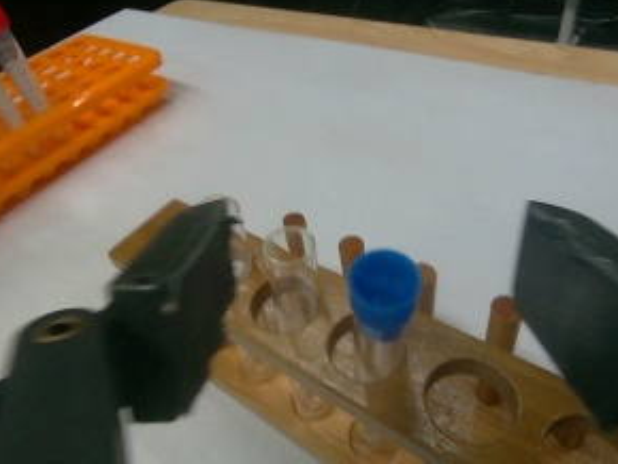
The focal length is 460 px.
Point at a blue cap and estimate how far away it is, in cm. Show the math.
Pixel: (386, 279)
Edge pixels: (369, 337), (393, 251)
Apparent size = sqrt((393 - 369)^2 + (337 - 251)^2) = 89 px
Actual size: about 2.1 cm
Depth = focal length * actual size / apparent size = 460 * 2.1 / 89 = 10.9 cm
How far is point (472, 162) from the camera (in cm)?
31.2
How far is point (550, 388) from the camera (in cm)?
11.5
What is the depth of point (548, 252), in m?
0.08
